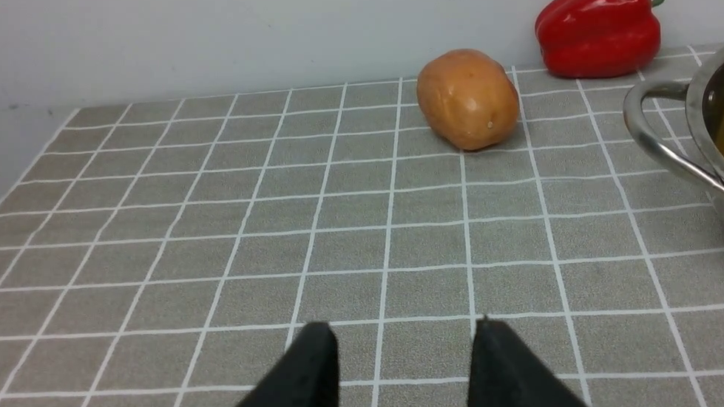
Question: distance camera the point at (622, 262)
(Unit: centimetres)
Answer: Depth: 34.0 centimetres.

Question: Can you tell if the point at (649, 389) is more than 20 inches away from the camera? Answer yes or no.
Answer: no

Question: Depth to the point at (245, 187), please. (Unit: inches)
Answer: Close to 17.4 inches.

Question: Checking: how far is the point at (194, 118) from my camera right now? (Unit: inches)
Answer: The camera is 21.0 inches from the point at (194, 118).

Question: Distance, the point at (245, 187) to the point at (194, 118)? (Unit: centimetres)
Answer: 12.0 centimetres or so.

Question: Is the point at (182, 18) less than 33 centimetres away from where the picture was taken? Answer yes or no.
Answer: no

